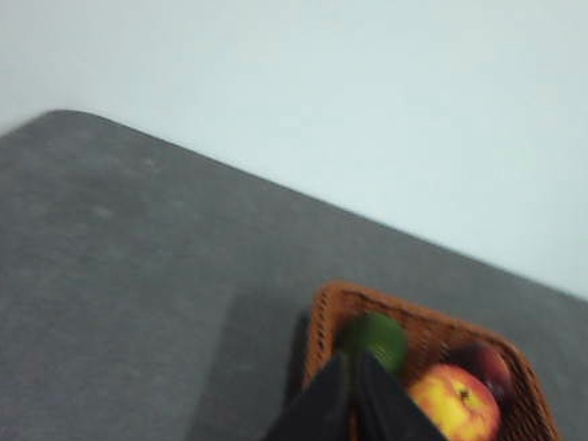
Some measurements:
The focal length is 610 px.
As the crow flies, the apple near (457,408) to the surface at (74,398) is 24.3 centimeters.
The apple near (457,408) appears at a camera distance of 38.8 centimeters.
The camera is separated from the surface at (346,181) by 77.7 centimeters.
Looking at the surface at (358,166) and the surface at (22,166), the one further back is the surface at (358,166).
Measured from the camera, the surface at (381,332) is 45.4 centimeters away.
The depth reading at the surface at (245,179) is 76.9 centimeters.
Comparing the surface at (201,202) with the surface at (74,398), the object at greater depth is the surface at (201,202).
